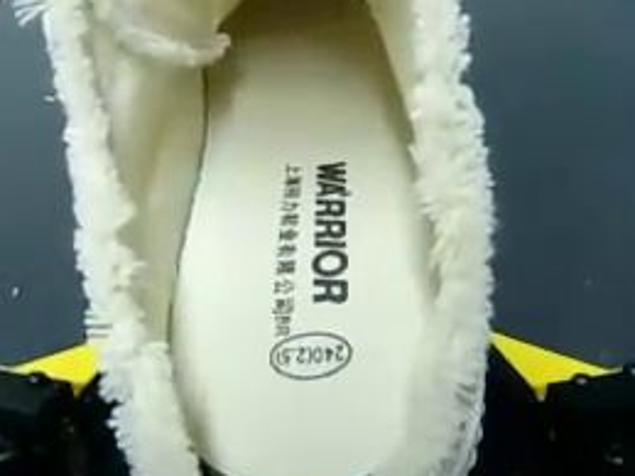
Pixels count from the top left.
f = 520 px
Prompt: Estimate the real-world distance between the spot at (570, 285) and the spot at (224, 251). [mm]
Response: Approx. 98 mm

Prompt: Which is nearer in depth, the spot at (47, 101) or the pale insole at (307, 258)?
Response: The pale insole at (307, 258)

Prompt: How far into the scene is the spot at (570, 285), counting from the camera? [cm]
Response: Approx. 13.8 cm

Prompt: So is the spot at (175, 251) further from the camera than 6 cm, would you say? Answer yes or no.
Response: Yes

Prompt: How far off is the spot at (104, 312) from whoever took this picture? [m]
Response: Approx. 0.082 m

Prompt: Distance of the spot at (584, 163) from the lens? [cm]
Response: Approx. 17.1 cm

